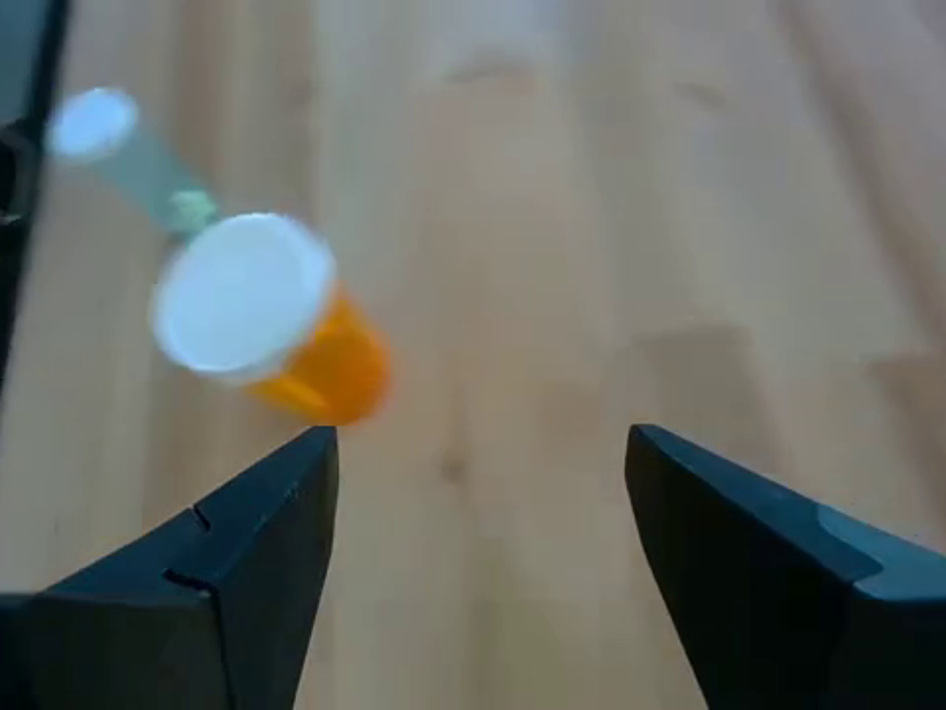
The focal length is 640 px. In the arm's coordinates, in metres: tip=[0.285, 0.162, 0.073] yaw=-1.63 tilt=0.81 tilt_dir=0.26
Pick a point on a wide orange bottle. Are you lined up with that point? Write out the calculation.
Wide orange bottle: at (284, 338)
Going straight down, the gripper lands at: (569, 530)
Gap right in the image ≈ -0.056 m
Gap up in the image ≈ 0.039 m
Image right, in the arm's axes = (cos(yaw), sin(yaw)) = (cos(-1.63), sin(-1.63)) = (-0.059, -0.998)
Image up, in the arm's axes = (-sin(yaw), cos(yaw)) = (0.998, -0.059)
Move = gap right × image right + gap up × image up = -0.056 × (-0.059, -0.998) + 0.039 × (0.998, -0.059) = (0.042, 0.054) m
Target = tip + move = (0.285, 0.162) + (0.042, 0.054) = (0.327, 0.216) m
Distance to move = √(0.042² + 0.054²) = 0.068 m
Lined up (within 0.02 m)? 0.068 ≥ 0.02, so no
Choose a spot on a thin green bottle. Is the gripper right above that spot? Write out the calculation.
Thin green bottle: at (125, 146)
Going straight down, the gripper lands at: (569, 530)
Gap right in the image ≈ -0.130 m
Gap up in the image ≈ 0.121 m
Image right, in the arm's axes = (cos(yaw), sin(yaw)) = (cos(-1.63), sin(-1.63)) = (-0.059, -0.998)
Image up, in the arm's axes = (-sin(yaw), cos(yaw)) = (0.998, -0.059)
Move = gap right × image right + gap up × image up = -0.130 × (-0.059, -0.998) + 0.121 × (0.998, -0.059) = (0.128, 0.123) m
Target = tip + move = (0.285, 0.162) + (0.128, 0.123) = (0.413, 0.285) m
Distance to move = √(0.128² + 0.123²) = 0.178 m
Lined up (within 0.02 m)? 0.178 ≥ 0.02, so no
